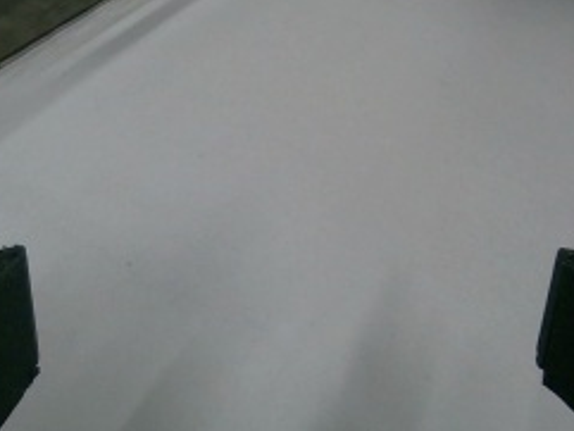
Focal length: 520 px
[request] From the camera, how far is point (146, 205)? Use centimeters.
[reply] 16.3
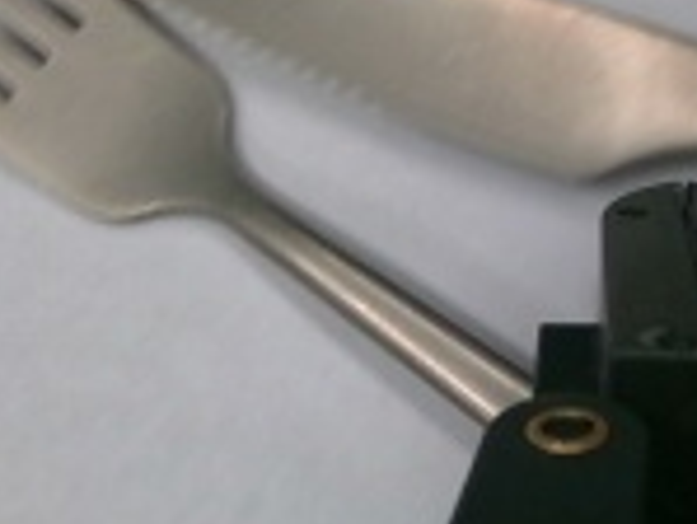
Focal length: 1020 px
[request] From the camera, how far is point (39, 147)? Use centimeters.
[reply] 13.2
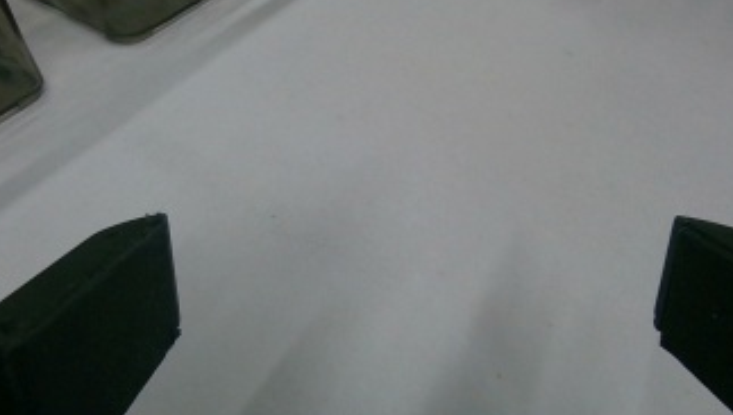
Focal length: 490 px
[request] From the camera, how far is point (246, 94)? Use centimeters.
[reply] 18.9
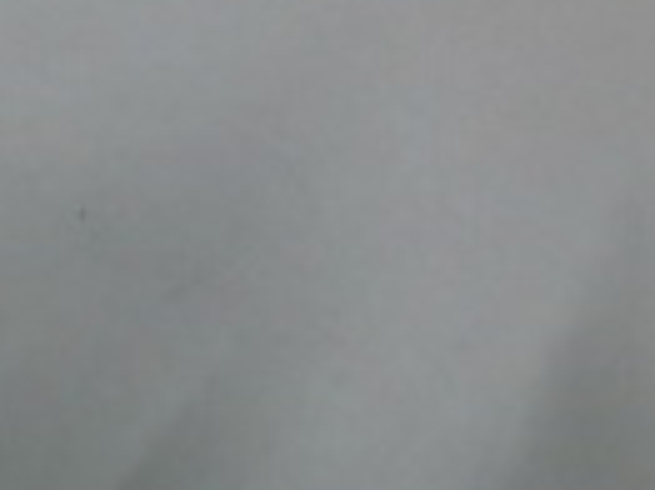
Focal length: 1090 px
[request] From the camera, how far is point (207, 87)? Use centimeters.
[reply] 16.7
